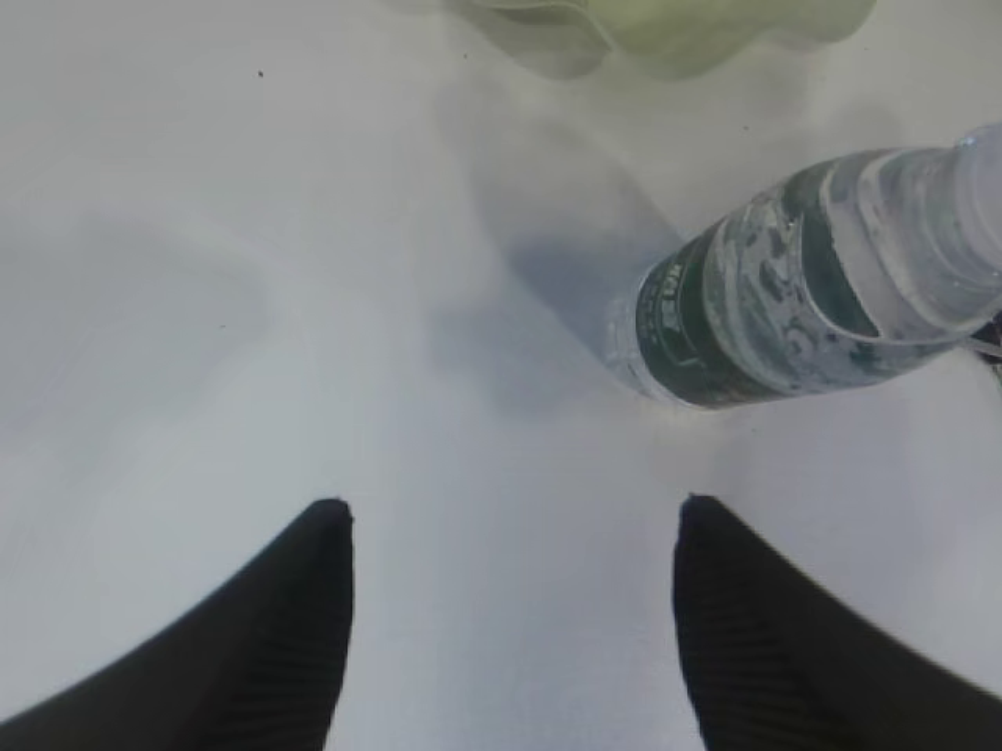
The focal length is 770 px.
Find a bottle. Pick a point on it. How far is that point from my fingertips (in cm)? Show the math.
Where the fingertips would meet: at (516, 553), depth ≈ 12.0 cm
Bottle: at (857, 269), depth ≈ 17.1 cm
Forward = object depth - fingertip depth = 17.1 - 12.0 = 5.1 cm
Right of the fingertips ≈ 7.6 cm
Down from the fingertips ≈ -5.0 cm
Distance = √(forward² + right² + down²) = √(5.1² + 7.6² + (-5.0)²) = 10.4 cm
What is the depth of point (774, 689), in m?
0.082
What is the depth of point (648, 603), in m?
0.286
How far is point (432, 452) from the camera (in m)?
0.279
